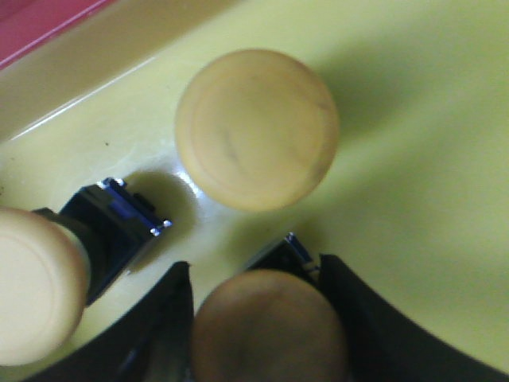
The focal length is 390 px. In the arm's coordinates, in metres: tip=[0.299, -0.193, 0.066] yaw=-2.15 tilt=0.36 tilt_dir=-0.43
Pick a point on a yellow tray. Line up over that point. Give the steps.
Yellow tray: pixel (410, 203)
Going straight down, the gripper lands at: (261, 289)
Error right in the image ≈ 0.060 m
Error up in the image ≈ 0.021 m
Image right, in the arm's axes = (cos(yaw), sin(yaw)) = (cos(-2.15), sin(-2.15)) = (-0.547, -0.837)
Image up, in the arm's axes = (-sin(yaw), cos(yaw)) = (0.837, -0.547)
Move = error right * image right + error up * image up = 0.060 * (-0.547, -0.837) + 0.021 * (0.837, -0.547) = (-0.015, -0.062) m
Target = tip + move = (0.299, -0.193) + (-0.015, -0.062) = (0.284, -0.255) m
Distance to move = sqrt((-0.015)^2 + (-0.062)^2) = 0.064 m
Lined up before the move (within 0.02 m)? 0.064 >= 0.02, so no
